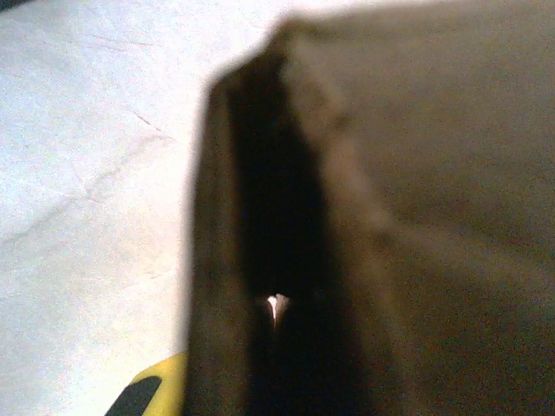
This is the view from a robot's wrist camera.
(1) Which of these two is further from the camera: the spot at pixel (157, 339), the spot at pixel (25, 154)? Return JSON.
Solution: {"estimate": "spot at pixel (157, 339)"}
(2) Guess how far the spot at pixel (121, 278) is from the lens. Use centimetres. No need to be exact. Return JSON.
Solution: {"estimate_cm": 24}
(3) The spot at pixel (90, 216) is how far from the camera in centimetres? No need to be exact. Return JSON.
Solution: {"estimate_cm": 23}
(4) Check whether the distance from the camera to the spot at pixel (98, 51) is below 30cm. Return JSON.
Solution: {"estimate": true}
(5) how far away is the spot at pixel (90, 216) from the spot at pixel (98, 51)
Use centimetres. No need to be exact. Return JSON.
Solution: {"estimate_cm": 11}
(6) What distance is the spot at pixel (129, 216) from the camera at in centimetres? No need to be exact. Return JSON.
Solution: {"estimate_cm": 24}
